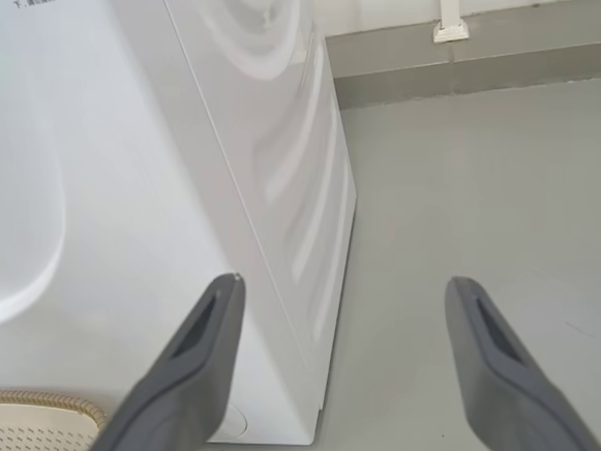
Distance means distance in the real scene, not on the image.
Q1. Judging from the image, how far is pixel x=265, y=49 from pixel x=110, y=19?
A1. 20.4 centimeters

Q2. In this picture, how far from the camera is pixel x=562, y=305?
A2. 57.2 centimeters

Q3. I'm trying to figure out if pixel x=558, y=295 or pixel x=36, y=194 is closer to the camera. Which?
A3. pixel x=36, y=194

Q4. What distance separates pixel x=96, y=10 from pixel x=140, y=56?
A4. 2.9 centimeters

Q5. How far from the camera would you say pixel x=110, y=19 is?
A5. 25.0 centimeters

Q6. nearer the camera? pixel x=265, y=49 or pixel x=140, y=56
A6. pixel x=140, y=56

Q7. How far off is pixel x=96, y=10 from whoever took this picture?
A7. 24.7 centimeters

